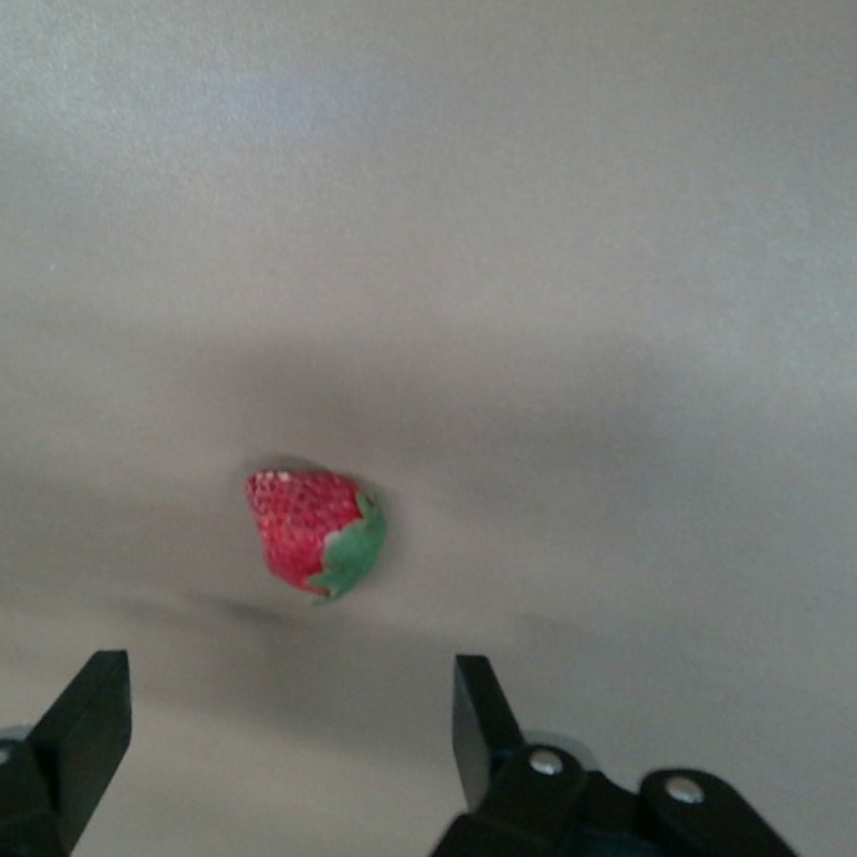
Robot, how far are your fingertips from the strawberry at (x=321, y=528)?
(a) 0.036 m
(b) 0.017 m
(a)
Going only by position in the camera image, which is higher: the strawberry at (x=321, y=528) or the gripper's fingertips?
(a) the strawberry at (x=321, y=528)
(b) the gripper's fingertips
(a)
